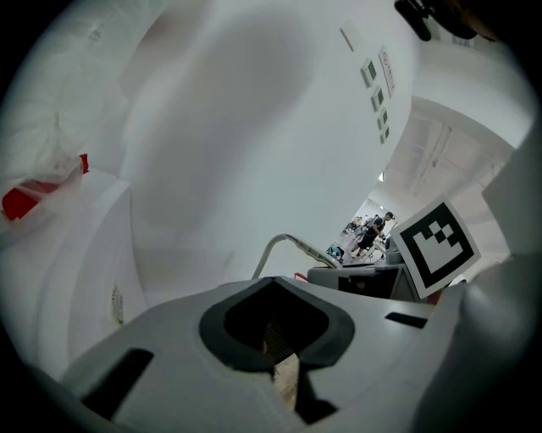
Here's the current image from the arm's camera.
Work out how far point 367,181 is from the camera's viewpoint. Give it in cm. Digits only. 71.2
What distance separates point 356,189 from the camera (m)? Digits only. 0.680
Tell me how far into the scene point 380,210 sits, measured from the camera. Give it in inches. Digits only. 194.0
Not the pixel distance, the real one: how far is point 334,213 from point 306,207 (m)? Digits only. 0.290
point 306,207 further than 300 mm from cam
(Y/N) Y.
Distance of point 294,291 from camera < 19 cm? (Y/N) Y.
